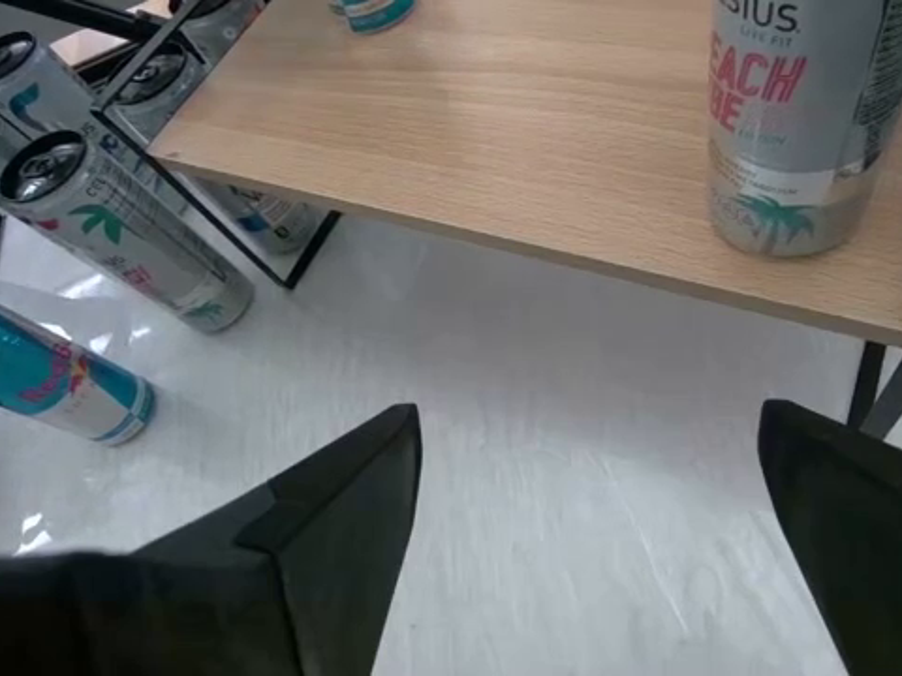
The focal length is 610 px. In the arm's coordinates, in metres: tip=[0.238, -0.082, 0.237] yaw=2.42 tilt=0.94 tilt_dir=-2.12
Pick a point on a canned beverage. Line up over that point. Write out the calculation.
Canned beverage: at (8, 365)
Where the gripper would land: (661, 621)
Offset right in the picture ≈ -0.350 m
Offset up in the picture ≈ 0.127 m
Picture right, in the arm's axes = (cos(yaw), sin(yaw)) = (cos(2.42), sin(2.42)) = (-0.751, 0.661)
Picture up, in the arm's axes = (-sin(yaw), cos(yaw)) = (-0.661, -0.751)
Move = offset right × picture right + offset up × picture up = -0.350 × (-0.751, 0.661) + 0.127 × (-0.661, -0.751) = (0.179, -0.327) m
Target = tip + move = (0.238, -0.082) + (0.179, -0.327) = (0.417, -0.409) m
Length of the move = √(0.179² + (-0.327)²) = 0.373 m
Lined up already (within 0.02 m)? 0.373 ≥ 0.02, so no
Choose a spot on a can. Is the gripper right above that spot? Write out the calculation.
Can: at (68, 188)
Where the gripper would land: (661, 621)
Offset right in the picture ≈ -0.299 m
Offset up in the picture ≈ 0.208 m
Picture right, in the arm's axes = (cos(yaw), sin(yaw)) = (cos(2.42), sin(2.42)) = (-0.751, 0.661)
Picture up, in the arm's axes = (-sin(yaw), cos(yaw)) = (-0.661, -0.751)
Move = offset right × picture right + offset up × picture up = -0.299 × (-0.751, 0.661) + 0.208 × (-0.661, -0.751) = (0.087, -0.354) m
Target = tip + move = (0.238, -0.082) + (0.087, -0.354) = (0.325, -0.436) m
Length of the move = √(0.087² + (-0.354)²) = 0.365 m
Lined up (within 0.02 m)? 0.365 ≥ 0.02, so no
